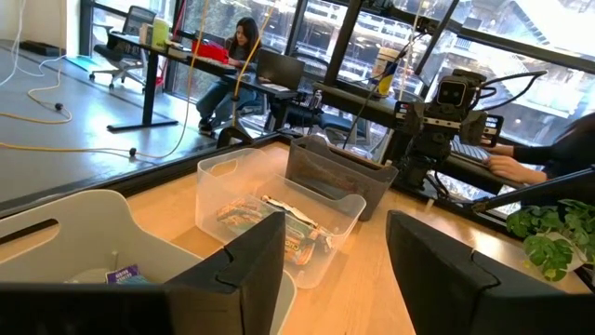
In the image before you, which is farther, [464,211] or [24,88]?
[24,88]

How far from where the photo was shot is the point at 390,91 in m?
1.319

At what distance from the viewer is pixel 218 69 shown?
78.75 inches

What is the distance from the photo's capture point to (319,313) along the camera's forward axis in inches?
12.04

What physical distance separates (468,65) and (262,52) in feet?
6.575

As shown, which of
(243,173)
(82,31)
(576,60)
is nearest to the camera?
(243,173)

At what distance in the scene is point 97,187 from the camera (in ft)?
1.169

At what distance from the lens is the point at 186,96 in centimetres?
343.5

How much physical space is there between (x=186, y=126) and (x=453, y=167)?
2.662 metres

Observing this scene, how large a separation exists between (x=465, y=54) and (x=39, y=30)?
456.8 cm

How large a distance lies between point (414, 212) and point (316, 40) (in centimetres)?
283.7

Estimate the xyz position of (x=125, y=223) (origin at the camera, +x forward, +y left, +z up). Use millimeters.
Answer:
(252, 147, -45)

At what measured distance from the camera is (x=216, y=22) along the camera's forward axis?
3.120 meters

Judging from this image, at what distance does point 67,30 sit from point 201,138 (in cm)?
226.3

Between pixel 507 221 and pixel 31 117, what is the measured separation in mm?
2959

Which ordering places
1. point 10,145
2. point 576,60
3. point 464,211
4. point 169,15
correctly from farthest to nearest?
point 169,15 → point 576,60 → point 10,145 → point 464,211

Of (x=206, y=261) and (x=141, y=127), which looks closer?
(x=206, y=261)

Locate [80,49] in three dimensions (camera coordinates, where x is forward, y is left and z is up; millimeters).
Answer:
(3622, 2673, 1470)

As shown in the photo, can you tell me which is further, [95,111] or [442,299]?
[95,111]

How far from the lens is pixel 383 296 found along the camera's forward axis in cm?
36.4

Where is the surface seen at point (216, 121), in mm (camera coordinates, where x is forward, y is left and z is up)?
(2885, 806, 472)

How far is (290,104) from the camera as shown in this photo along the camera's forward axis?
2312 millimetres

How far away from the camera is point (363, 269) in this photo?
40.3cm
